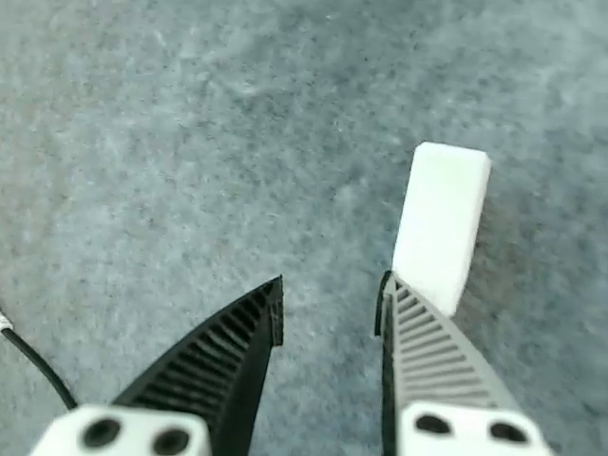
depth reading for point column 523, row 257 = 0.136 m
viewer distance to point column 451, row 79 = 0.146 m
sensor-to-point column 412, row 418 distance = 0.074 m
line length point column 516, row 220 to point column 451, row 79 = 0.052 m
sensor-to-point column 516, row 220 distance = 0.137 m
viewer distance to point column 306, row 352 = 0.166 m
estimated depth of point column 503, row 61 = 0.140 m
